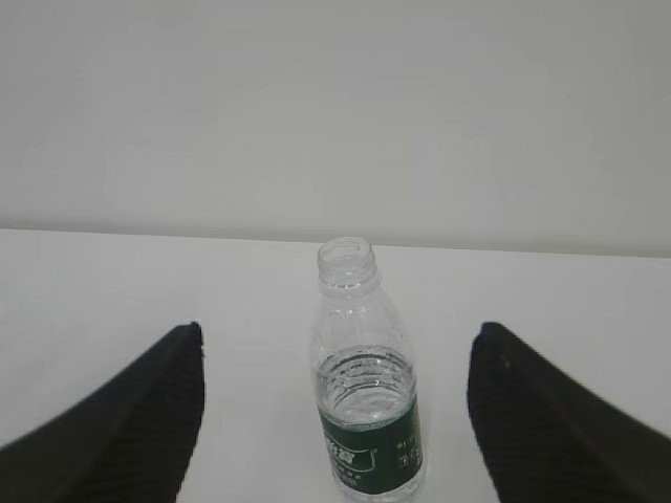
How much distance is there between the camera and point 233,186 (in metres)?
0.60

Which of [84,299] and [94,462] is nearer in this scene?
[94,462]

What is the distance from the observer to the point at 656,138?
1.539 feet

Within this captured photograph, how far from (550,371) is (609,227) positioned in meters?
0.50

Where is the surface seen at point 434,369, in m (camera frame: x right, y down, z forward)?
(0.078, 0.111, 0.416)

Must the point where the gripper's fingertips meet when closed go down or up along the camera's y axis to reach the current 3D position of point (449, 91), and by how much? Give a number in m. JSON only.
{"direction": "up", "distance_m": 0.159}

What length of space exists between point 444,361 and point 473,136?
0.22 m

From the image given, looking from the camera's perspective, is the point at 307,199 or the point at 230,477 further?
the point at 307,199

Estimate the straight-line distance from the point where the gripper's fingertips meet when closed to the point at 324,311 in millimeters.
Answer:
147

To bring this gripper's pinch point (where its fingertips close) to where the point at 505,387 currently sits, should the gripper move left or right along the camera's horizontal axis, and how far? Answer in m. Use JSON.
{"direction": "right", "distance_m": 0.033}

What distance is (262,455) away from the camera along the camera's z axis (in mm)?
363

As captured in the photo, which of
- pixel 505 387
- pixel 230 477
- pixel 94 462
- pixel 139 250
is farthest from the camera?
pixel 139 250

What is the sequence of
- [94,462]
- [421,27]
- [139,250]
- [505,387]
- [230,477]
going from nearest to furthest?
[94,462], [505,387], [230,477], [421,27], [139,250]

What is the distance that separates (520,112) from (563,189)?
94mm

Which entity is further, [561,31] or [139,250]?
[139,250]

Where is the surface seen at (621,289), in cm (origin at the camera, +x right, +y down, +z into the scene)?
(26.0, 5.3, 47.7)

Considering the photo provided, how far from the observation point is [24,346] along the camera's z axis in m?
0.49

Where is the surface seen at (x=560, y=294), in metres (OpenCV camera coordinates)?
(0.207, 0.058, 0.481)

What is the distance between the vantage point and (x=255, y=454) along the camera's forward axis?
1.196ft

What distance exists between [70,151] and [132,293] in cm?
20.8

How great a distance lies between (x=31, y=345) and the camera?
493 millimetres

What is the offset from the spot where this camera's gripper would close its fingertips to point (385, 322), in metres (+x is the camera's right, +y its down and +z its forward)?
(0.026, 0.021, 0.148)

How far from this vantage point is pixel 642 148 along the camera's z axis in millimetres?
477

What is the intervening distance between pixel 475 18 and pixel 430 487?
1.219 ft

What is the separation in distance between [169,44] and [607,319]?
0.49 m

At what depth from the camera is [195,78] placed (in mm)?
537

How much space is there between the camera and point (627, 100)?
0.46 m
